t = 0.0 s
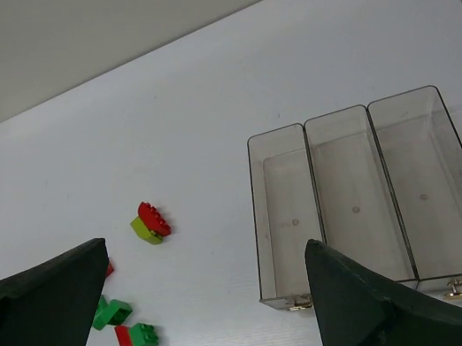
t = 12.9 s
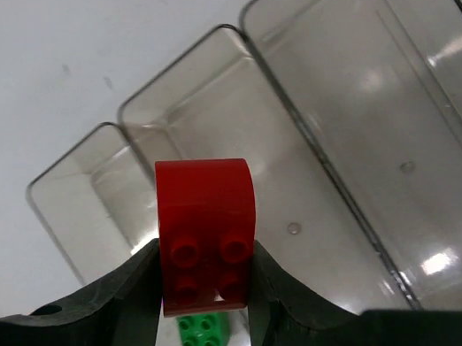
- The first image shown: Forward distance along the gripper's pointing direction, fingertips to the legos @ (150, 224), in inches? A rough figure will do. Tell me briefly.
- It's 9 inches.
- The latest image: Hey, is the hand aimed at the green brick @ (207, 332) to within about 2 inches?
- no
